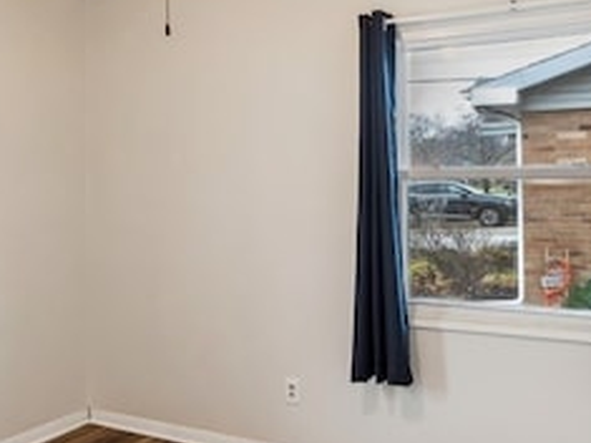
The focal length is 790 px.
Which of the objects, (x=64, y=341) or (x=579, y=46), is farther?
(x=64, y=341)

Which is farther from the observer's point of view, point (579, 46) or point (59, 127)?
point (59, 127)

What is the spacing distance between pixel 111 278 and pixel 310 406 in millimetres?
1347

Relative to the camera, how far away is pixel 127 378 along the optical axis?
4.53 metres

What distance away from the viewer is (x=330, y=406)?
4059 millimetres

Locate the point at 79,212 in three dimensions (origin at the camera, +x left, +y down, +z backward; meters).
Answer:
(1.28, -0.05, -4.53)

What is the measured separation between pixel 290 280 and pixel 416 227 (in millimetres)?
660

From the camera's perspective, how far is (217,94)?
4.22 m

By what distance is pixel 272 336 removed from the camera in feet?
13.7

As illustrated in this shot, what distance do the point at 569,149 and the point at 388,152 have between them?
720 mm

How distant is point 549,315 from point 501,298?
205 mm

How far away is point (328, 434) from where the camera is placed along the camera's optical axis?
4.07m

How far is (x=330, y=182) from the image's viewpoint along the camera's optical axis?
4.00 meters

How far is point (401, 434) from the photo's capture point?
12.9ft

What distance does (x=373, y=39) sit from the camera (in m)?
3.76

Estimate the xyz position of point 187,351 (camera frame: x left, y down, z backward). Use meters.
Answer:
(0.61, 0.72, -4.36)

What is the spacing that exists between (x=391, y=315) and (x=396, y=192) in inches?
22.1

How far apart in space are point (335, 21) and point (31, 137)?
1708mm

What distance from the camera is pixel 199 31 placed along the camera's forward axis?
4.24 meters

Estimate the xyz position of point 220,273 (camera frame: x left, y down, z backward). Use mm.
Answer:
(420, 277, -4275)

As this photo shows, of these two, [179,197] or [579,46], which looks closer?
[579,46]
